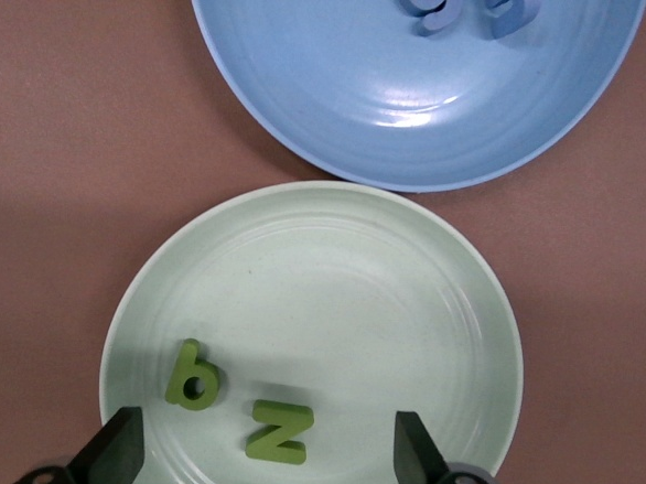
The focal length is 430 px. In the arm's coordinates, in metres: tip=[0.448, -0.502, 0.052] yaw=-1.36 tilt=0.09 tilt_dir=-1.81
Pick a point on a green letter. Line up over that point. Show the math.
Green letter: at (287, 419)
Where the gripper would land: (267, 377)
Offset right in the picture: about 0.009 m
Offset up in the picture: about -0.018 m
Picture right, in the arm's axes = (cos(yaw), sin(yaw)) = (cos(-1.36), sin(-1.36)) = (0.209, -0.978)
Picture up, in the arm's axes = (-sin(yaw), cos(yaw)) = (0.978, 0.209)
Move = offset right * picture right + offset up * picture up = 0.009 * (0.209, -0.978) + (-0.018) * (0.978, 0.209) = (-0.016, -0.013) m
Target = tip + move = (0.448, -0.502) + (-0.016, -0.013) = (0.432, -0.515) m
Length of the move = sqrt((-0.016)^2 + (-0.013)^2) = 0.021 m
Already lined up (within 0.02 m)? 0.021 >= 0.02, so no
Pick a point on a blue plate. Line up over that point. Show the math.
Blue plate: at (385, 105)
Where the gripper would land: (267, 377)
Offset right in the picture: about 0.059 m
Offset up in the picture: about 0.134 m
Picture right, in the arm's axes = (cos(yaw), sin(yaw)) = (cos(-1.36), sin(-1.36)) = (0.209, -0.978)
Picture up, in the arm's axes = (-sin(yaw), cos(yaw)) = (0.978, 0.209)
Move = offset right * picture right + offset up * picture up = 0.059 * (0.209, -0.978) + 0.134 * (0.978, 0.209) = (0.143, -0.030) m
Target = tip + move = (0.448, -0.502) + (0.143, -0.030) = (0.591, -0.532) m
Length of the move = sqrt(0.143^2 + (-0.030)^2) = 0.146 m
Already lined up (within 0.02 m)? 0.146 >= 0.02, so no
